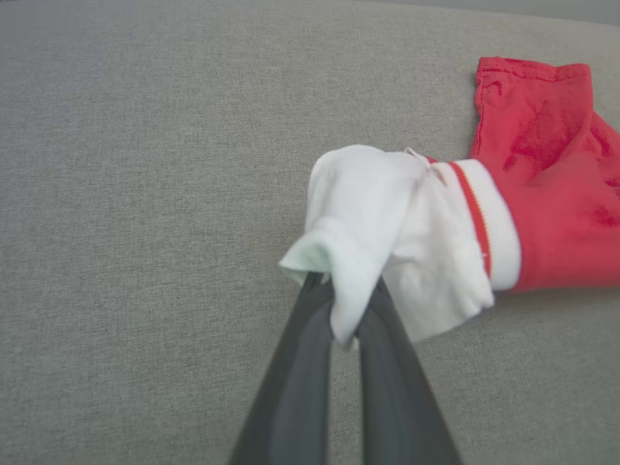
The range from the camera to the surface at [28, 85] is 9 inches.
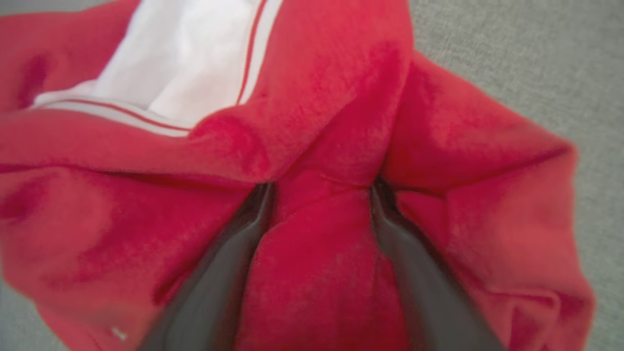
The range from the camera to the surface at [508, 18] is 3 inches.
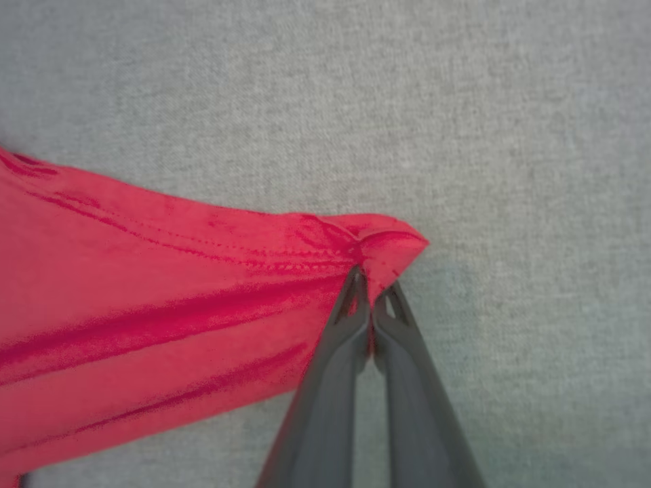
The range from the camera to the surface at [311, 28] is 5 inches.
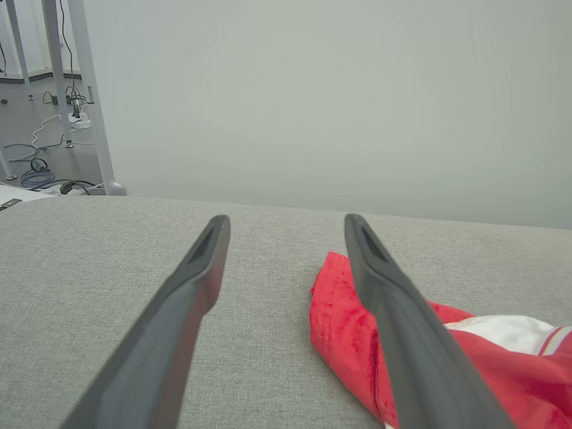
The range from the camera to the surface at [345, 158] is 25 inches.
